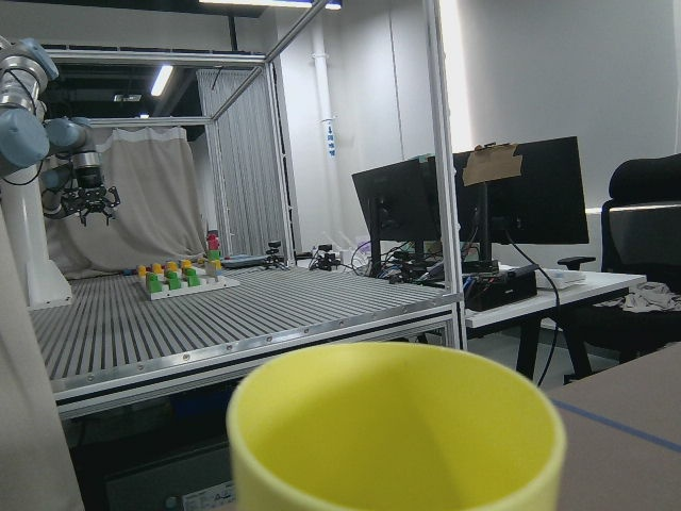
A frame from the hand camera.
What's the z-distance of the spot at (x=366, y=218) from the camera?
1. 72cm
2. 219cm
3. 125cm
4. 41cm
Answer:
2.
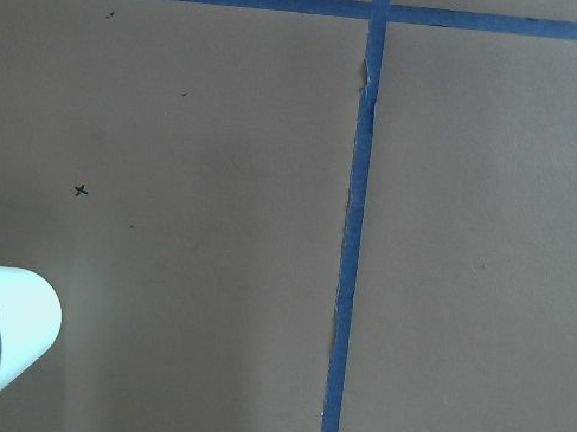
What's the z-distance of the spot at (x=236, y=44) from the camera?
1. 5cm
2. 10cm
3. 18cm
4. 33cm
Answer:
4.
